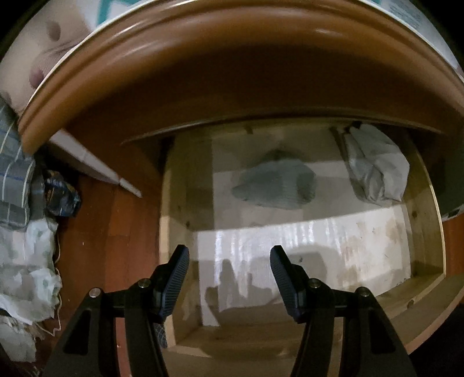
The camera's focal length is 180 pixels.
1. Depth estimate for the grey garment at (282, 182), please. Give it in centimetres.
Approximately 23 centimetres.
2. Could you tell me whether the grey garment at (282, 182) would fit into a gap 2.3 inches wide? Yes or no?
no
